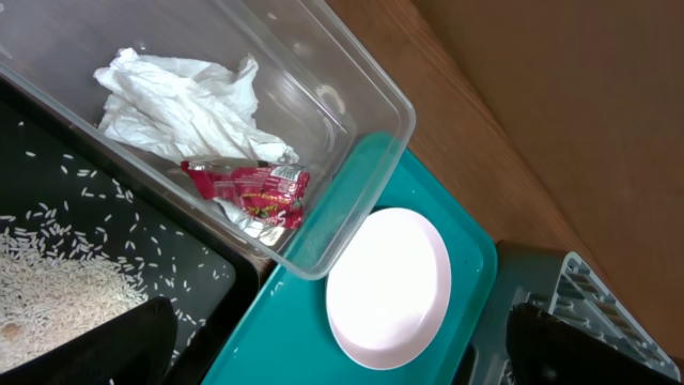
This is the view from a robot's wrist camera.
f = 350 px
Operator: the depth at the wrapper at (251, 193) in inches? Leave out the unit.
Robot: 11.7
Operator: Length of the straight line joining the surface at (323, 185) and the wrapper at (251, 193) in inches? Leave out the unit.
Robot: 3.9
Operator: Estimate the distance between the camera and the surface at (323, 185). In inches, please. Leave out the unit.
Robot: 14.9
Operator: Work out whether the surface at (65, 72) or the surface at (493, 116) is the more distant one.
Robot: surface at (493, 116)
Operator: What is the distance between the camera and the surface at (281, 347) in inches? Leave out the unit.
Robot: 13.9
